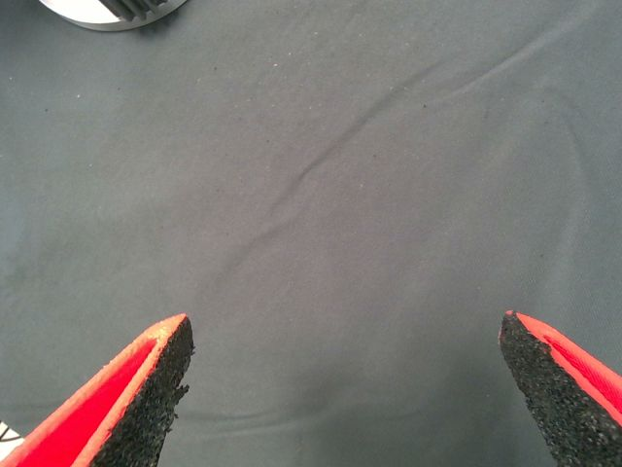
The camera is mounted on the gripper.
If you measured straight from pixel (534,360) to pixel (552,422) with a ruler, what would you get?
1.3 cm
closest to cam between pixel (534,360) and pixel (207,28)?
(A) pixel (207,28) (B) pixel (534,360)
B
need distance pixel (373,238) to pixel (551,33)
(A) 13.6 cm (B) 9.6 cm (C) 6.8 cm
A
